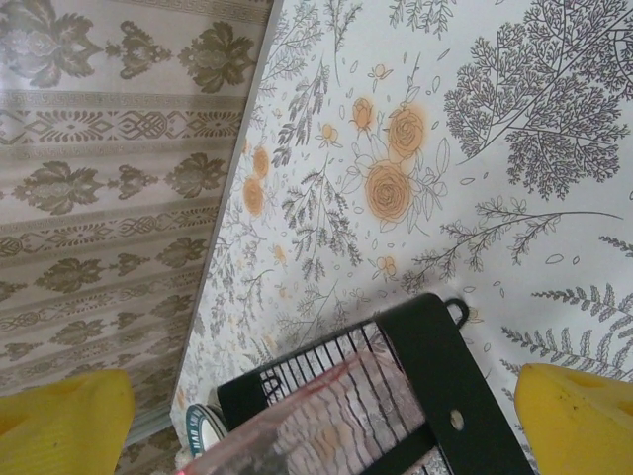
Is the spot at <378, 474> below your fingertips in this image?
yes

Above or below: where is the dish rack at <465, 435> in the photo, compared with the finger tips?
below

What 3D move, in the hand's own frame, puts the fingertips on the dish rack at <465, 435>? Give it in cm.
right by 6.6cm, down by 8.4cm, forward by 5.0cm

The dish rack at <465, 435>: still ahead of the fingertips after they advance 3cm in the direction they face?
yes

